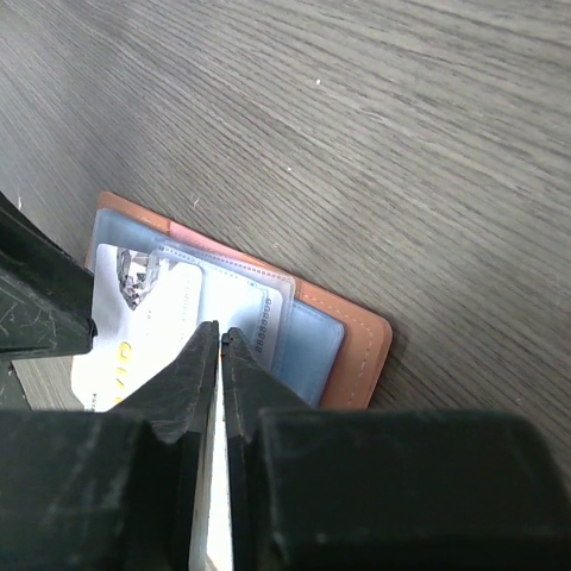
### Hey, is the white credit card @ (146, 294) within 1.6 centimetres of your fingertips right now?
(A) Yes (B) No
B

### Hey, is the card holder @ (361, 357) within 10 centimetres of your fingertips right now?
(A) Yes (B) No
A

